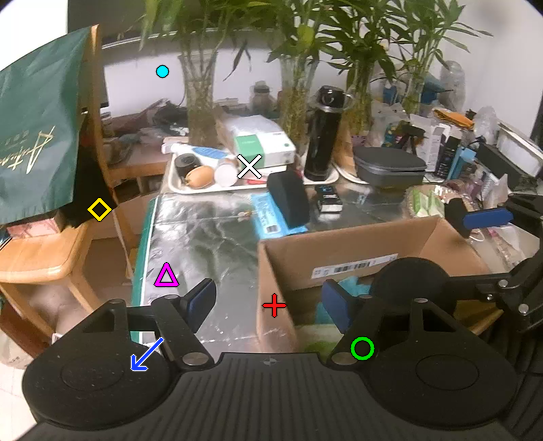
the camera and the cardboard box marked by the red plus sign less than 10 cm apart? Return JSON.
{"value": false}
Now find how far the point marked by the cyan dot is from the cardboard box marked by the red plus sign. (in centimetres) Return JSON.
{"value_cm": 115.5}
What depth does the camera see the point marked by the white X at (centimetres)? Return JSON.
{"value_cm": 57.1}
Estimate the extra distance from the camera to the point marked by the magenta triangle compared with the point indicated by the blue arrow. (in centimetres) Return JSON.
{"value_cm": 34.4}
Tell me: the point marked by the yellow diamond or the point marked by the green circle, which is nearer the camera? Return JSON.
{"value": "point marked by the green circle"}
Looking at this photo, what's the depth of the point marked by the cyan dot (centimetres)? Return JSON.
{"value_cm": 91.1}
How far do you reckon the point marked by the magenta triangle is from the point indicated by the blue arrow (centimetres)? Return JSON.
{"value_cm": 37.3}
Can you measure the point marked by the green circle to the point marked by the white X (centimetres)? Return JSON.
{"value_cm": 54.2}
